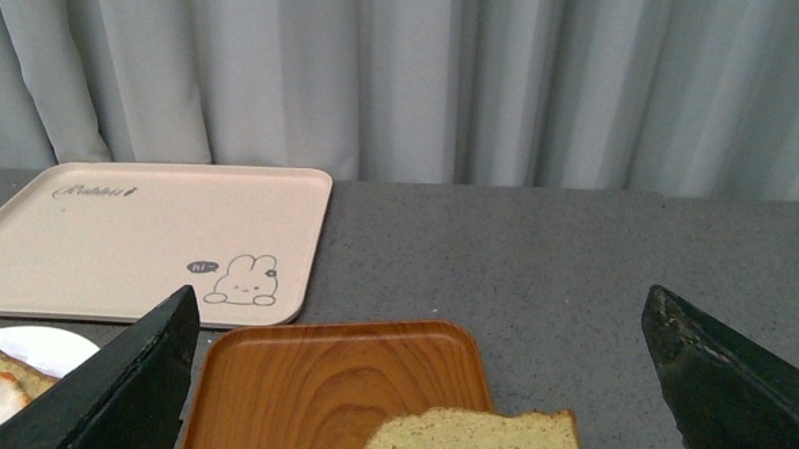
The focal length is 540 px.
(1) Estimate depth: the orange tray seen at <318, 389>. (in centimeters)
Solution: It's 41.8 cm away.
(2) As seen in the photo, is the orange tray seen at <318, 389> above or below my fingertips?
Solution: The orange tray seen at <318, 389> appears below the fingertips in the photo.
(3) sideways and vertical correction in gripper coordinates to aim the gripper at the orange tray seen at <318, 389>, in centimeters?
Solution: Move the gripper 4.6 cm to the left and 28.3 cm down.
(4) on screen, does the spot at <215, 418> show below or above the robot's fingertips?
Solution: The spot at <215, 418> appears below the robot's fingertips in the photo.
